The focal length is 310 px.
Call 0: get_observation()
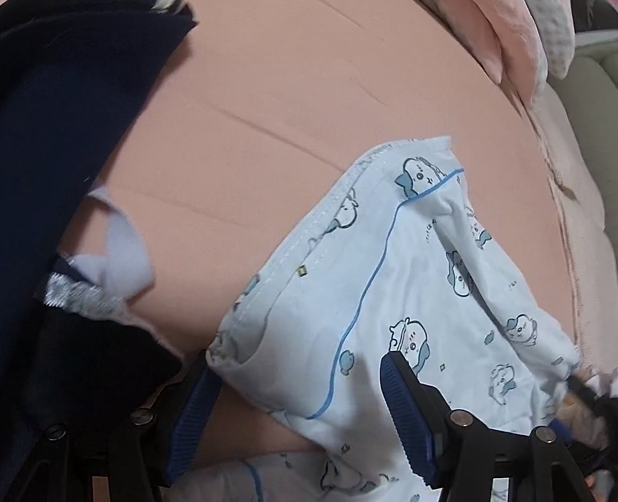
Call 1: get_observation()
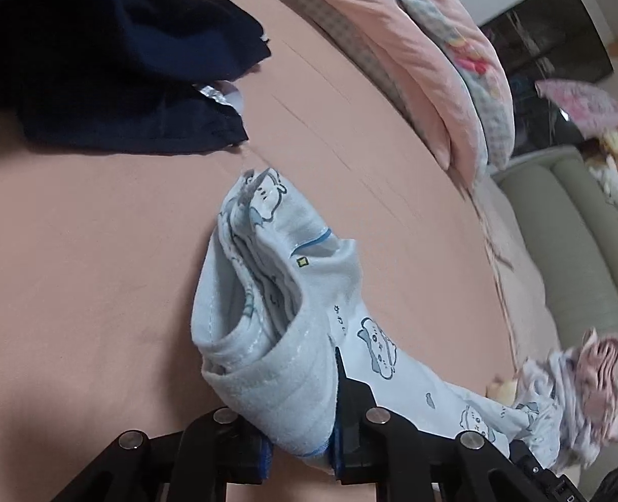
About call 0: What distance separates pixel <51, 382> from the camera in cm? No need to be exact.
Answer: Judging by eye, pixel <51, 382> is 7 centimetres from the camera.
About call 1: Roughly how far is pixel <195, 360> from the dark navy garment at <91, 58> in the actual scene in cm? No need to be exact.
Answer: The actual distance between pixel <195, 360> and the dark navy garment at <91, 58> is close to 16 centimetres.
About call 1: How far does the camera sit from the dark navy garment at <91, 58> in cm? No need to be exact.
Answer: The distance from the camera to the dark navy garment at <91, 58> is 11 centimetres.
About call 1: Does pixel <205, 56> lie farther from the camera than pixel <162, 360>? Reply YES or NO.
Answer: YES
